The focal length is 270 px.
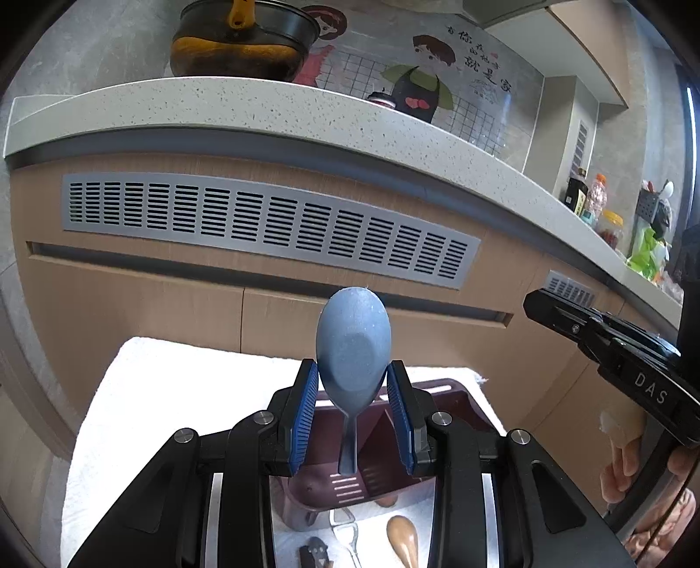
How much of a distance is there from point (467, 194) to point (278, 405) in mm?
314

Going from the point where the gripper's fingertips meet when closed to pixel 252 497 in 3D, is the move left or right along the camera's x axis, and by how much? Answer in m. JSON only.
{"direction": "left", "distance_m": 0.023}

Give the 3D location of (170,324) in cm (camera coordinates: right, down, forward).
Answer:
(-24.9, 4.0, 31.1)

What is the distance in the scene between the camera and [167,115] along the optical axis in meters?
0.171

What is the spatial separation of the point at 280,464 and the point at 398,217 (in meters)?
0.282

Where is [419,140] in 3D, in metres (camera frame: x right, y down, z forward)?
(0.070, -0.159, 0.235)

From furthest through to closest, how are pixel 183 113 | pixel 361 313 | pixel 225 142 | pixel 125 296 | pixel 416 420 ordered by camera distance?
pixel 125 296 → pixel 225 142 → pixel 183 113 → pixel 361 313 → pixel 416 420

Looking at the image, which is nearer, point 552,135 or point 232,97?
point 232,97

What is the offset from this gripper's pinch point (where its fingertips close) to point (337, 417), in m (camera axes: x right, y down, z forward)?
(-0.011, 0.061, 0.066)

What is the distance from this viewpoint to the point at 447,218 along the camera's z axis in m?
0.311

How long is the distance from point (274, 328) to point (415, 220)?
8.88 inches

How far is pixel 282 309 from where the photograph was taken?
33.5cm

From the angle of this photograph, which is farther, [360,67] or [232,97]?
[360,67]

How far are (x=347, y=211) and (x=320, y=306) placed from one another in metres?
0.126

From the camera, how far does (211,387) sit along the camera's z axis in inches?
10.97

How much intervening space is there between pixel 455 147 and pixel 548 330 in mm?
465

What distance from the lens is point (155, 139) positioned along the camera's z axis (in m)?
0.197

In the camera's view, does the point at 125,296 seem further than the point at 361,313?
Yes

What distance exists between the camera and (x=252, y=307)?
326mm

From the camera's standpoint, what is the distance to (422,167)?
251 millimetres

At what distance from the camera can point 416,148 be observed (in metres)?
0.240

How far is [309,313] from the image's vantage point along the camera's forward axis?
1.132 ft

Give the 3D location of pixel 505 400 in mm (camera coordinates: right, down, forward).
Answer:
(402, 272, 582)

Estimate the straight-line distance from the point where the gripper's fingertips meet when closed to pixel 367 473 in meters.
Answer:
0.174

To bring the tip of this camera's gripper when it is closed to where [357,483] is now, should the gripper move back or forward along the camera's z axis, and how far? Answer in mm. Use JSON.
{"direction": "forward", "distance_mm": 100}

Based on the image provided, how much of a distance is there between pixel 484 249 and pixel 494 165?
124 mm

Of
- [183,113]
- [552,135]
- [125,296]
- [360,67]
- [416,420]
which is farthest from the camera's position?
[552,135]
